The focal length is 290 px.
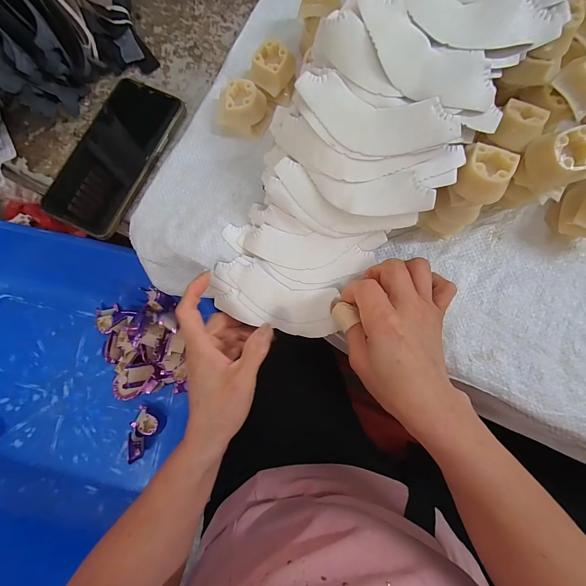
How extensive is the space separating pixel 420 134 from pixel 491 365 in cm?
20.2

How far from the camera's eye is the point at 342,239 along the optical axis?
25.3cm

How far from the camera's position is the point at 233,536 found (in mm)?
280

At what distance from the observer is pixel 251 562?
247mm

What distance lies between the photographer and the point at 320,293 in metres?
0.265

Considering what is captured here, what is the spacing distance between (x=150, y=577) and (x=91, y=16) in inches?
20.08

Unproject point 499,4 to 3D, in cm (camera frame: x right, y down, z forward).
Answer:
(13.6, -19.0, 19.2)

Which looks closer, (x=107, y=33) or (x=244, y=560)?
(x=244, y=560)

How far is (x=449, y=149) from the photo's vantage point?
21.0 cm

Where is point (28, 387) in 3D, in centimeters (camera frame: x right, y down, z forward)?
(-47.8, 17.0, 52.7)

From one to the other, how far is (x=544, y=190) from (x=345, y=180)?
161 millimetres

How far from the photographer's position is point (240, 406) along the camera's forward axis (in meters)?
0.235

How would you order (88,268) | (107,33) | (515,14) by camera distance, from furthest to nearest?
(88,268) → (107,33) → (515,14)

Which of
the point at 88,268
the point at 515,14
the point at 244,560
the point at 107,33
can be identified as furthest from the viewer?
the point at 88,268

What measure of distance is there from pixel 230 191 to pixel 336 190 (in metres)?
0.115

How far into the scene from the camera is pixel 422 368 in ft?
0.666

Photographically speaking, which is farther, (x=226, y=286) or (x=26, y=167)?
(x=26, y=167)

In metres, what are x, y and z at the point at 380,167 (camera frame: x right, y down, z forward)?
(0.065, -0.094, 0.219)

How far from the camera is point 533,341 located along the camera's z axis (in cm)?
25.9

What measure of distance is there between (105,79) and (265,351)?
34.8cm

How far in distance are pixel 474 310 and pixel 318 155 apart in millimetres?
193

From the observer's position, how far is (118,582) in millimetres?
215

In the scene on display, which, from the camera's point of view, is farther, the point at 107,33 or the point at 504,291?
the point at 107,33
